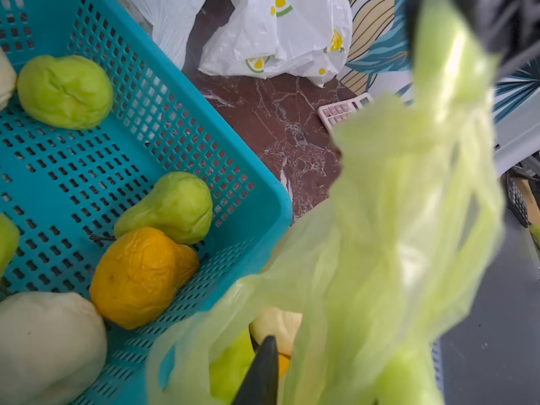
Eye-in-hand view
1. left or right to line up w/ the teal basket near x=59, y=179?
Left.
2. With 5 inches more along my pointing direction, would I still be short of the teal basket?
Yes.
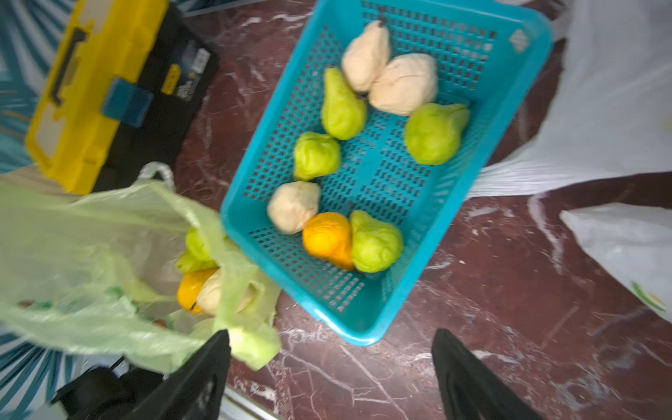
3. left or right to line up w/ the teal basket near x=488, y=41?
Right.
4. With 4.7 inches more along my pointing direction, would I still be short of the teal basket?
Yes.
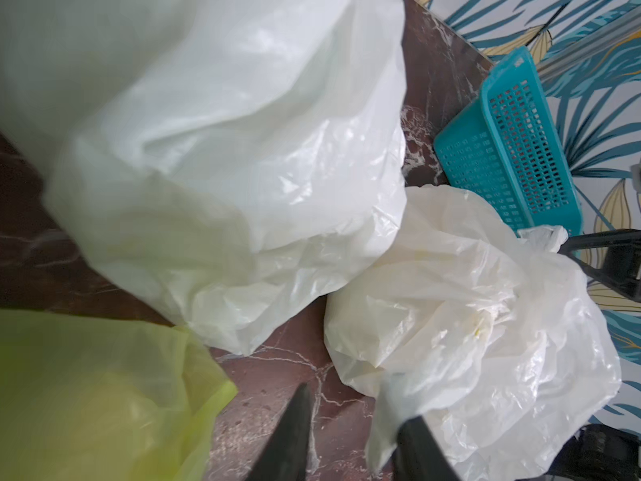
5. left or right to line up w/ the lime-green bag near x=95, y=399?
Left.
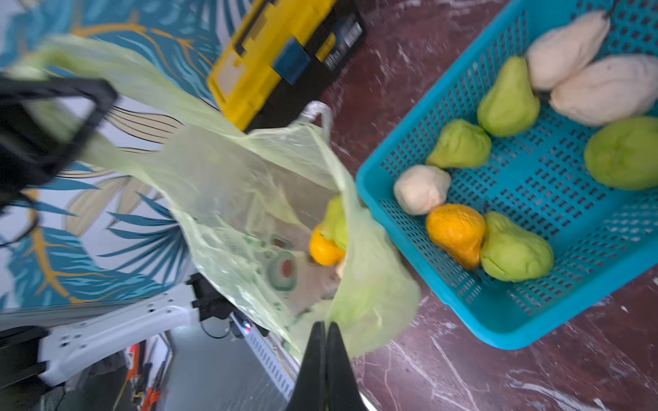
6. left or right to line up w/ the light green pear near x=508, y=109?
Right.
